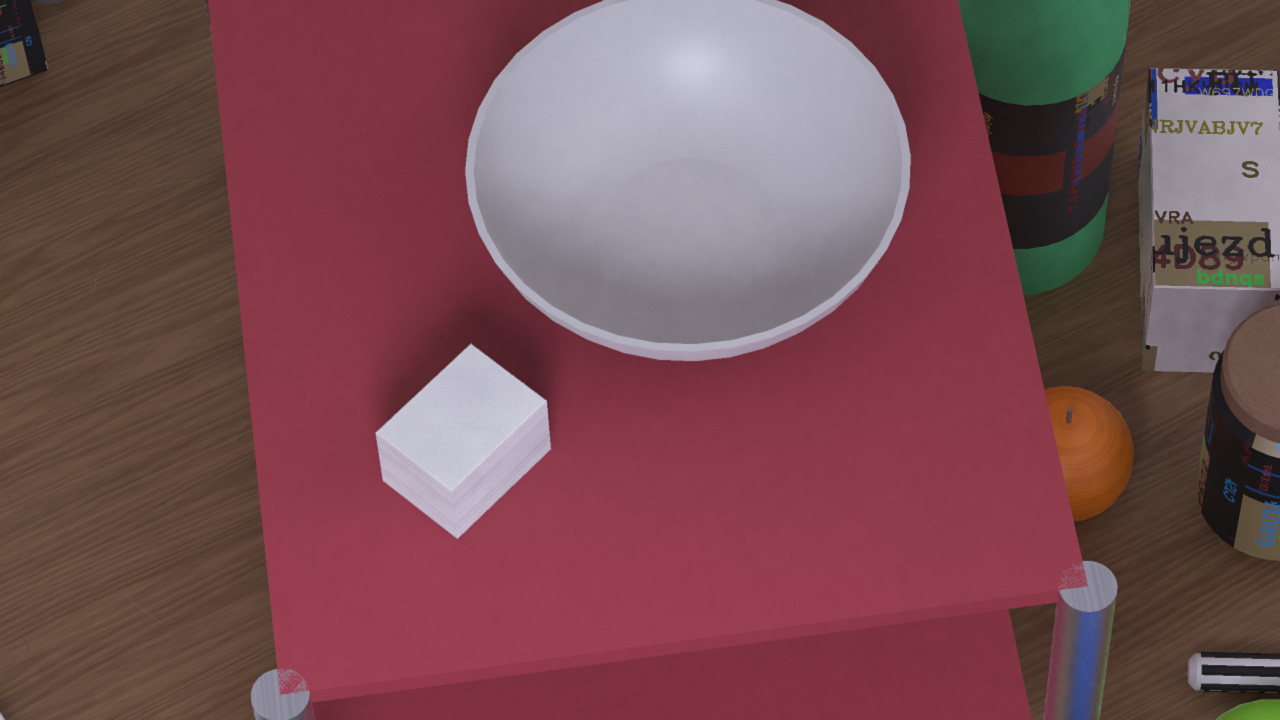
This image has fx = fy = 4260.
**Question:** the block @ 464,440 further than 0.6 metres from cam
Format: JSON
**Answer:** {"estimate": true}

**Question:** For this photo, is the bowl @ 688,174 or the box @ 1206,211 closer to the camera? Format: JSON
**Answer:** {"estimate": "bowl"}

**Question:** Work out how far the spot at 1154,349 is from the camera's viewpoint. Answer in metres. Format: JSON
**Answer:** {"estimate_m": 1.98}

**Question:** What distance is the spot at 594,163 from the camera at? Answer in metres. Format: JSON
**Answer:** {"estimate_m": 1.57}

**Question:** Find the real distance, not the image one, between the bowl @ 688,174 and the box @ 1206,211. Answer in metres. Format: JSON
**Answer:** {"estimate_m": 0.46}

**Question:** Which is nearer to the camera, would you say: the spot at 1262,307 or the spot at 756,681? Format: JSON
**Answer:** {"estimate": "spot at 756,681"}

